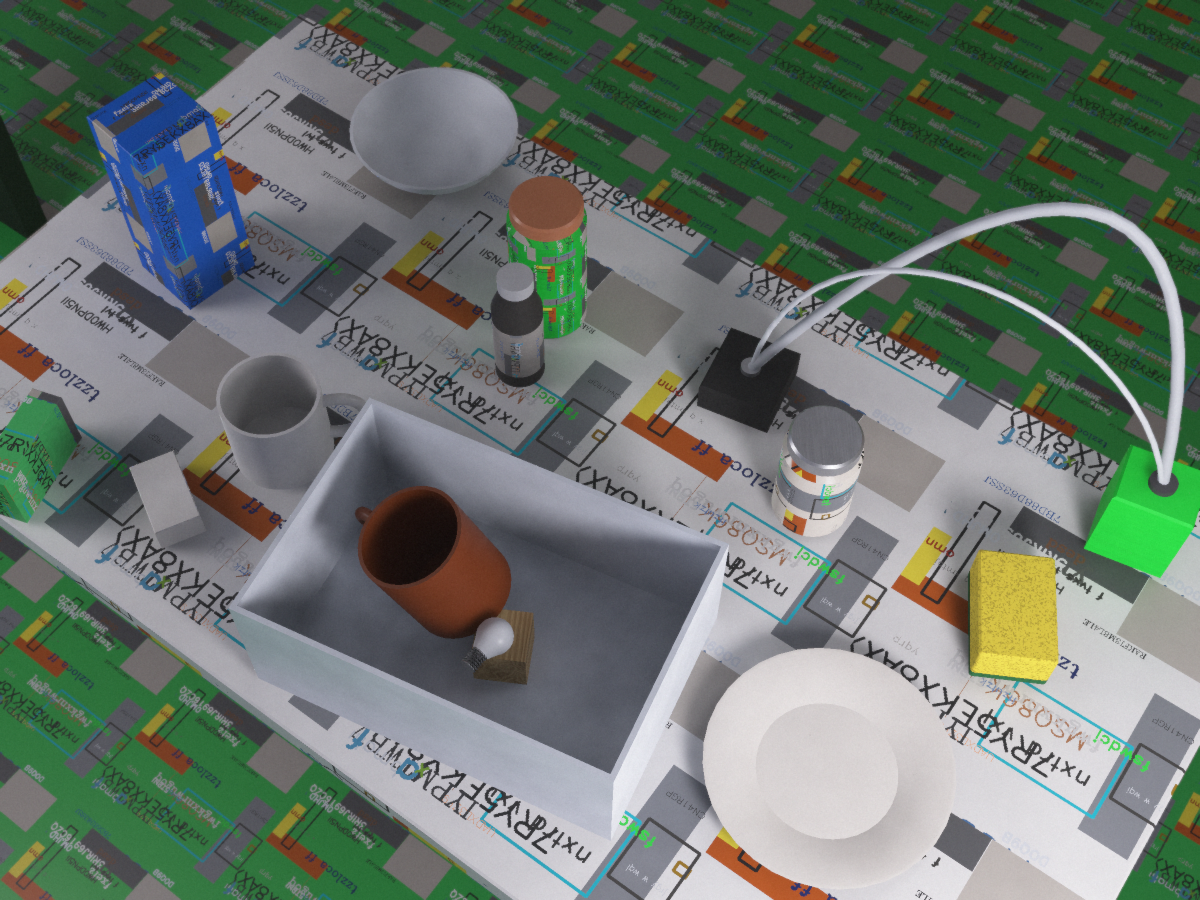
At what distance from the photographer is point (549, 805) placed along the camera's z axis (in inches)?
44.08

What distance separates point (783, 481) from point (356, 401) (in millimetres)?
351

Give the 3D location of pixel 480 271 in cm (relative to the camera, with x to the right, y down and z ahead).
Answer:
(-10.9, -16.3, 140.7)

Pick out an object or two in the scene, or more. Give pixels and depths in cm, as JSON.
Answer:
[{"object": "bottle", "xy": [517, 327], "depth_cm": 126.5}]

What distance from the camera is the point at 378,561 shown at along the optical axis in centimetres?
114.2

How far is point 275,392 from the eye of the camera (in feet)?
4.263

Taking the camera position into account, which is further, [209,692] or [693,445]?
[209,692]

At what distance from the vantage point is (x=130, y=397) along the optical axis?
1.328m

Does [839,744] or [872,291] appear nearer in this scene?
[839,744]

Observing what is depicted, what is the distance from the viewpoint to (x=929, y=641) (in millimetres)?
1211

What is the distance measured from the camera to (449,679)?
118.6cm

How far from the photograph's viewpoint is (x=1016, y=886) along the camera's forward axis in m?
1.107

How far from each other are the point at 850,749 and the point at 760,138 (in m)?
1.733

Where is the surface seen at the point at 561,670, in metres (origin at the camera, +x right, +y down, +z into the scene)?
(-0.030, 0.171, 1.191)

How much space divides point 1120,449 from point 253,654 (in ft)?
5.312

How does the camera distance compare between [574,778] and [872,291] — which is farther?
[872,291]

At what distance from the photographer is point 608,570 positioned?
4.031 ft

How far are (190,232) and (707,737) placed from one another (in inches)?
24.04
